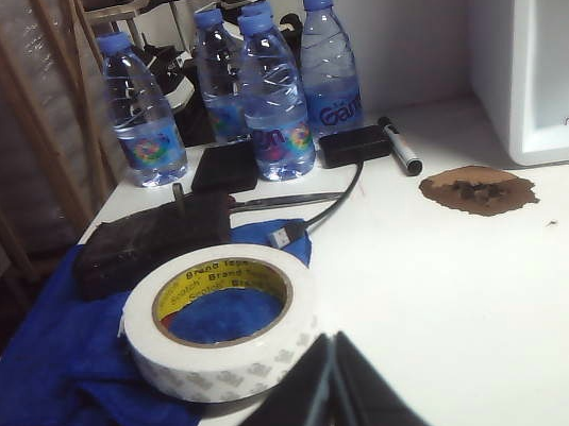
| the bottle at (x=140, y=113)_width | 64 millimetres |
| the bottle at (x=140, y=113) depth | 543 millimetres |
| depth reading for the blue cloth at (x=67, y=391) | 293 millimetres |
